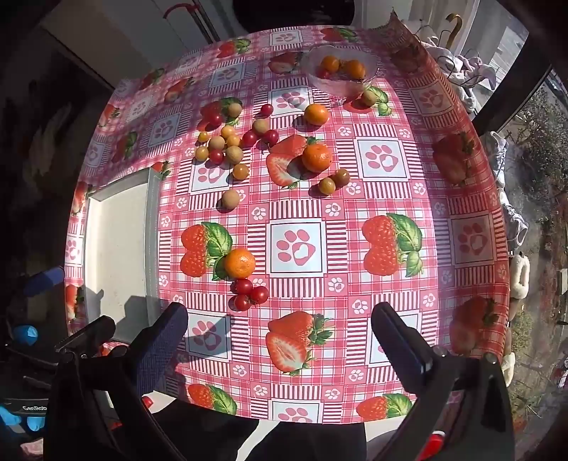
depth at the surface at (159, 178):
0.327 metres.
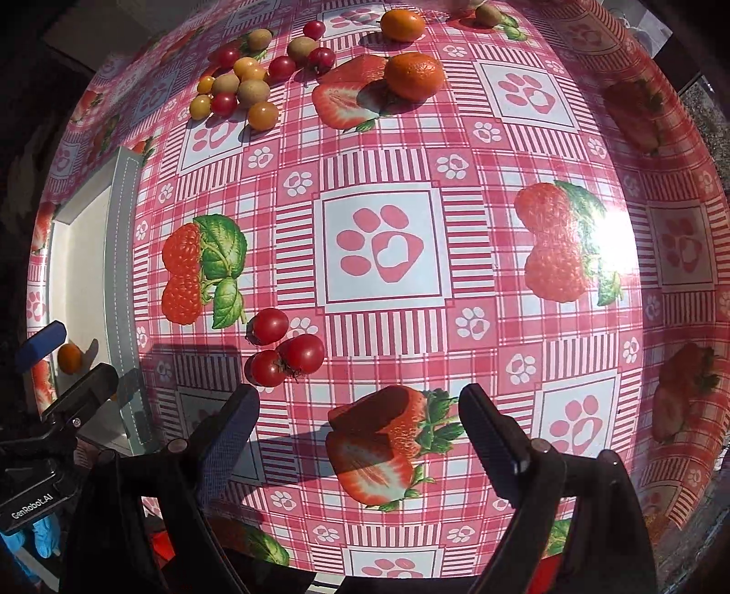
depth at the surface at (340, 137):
0.160 metres.
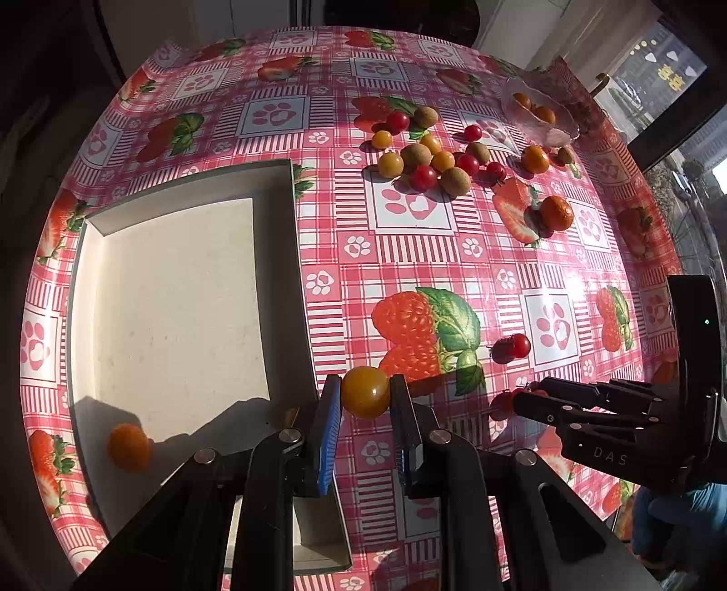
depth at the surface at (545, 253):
0.238 metres.
